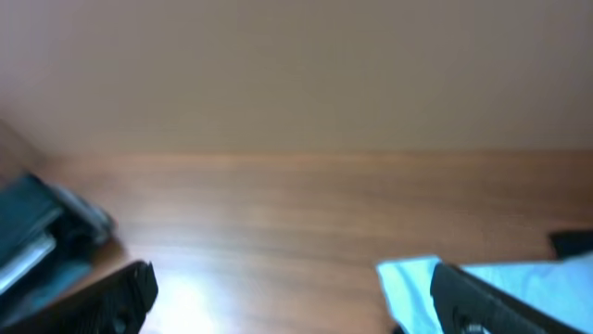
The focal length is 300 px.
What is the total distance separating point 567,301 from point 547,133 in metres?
0.24

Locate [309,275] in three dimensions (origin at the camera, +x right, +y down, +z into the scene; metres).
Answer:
(0.025, 0.165, 0.455)

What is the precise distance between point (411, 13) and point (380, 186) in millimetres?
277

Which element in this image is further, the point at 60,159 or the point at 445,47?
the point at 60,159

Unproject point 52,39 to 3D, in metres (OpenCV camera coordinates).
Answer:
(-0.433, -0.227, 0.534)

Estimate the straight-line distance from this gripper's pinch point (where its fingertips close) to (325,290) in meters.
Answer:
0.37

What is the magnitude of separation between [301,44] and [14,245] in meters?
0.56

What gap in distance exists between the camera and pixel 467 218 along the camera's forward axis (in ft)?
1.49

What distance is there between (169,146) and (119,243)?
241mm

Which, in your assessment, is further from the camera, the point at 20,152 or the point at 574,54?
the point at 20,152

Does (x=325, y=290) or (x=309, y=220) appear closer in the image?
(x=325, y=290)

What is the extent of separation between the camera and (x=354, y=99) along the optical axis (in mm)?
486

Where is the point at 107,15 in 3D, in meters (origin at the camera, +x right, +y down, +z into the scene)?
(-0.291, -0.236, 0.466)

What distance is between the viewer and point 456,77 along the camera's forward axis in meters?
0.42

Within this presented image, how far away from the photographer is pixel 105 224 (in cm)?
59.8

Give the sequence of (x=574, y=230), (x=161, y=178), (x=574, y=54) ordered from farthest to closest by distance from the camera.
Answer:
(x=161, y=178) > (x=574, y=230) > (x=574, y=54)

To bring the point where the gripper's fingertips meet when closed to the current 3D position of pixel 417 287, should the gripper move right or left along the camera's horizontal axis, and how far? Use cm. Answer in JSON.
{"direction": "right", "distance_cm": 16.6}

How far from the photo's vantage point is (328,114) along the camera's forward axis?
0.52 m

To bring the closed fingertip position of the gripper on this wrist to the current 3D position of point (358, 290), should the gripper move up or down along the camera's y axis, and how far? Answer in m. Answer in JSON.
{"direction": "down", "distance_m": 0.142}

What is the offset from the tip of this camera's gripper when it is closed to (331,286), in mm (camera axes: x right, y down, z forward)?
(55, 140, 342)

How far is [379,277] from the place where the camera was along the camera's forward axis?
42.9 centimetres

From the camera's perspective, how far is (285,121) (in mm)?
561

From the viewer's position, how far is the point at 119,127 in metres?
0.70

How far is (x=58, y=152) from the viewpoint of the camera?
86.3cm

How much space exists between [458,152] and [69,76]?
2.508 feet

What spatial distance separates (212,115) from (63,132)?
0.47 meters

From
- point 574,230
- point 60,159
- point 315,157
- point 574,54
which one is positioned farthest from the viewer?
point 60,159
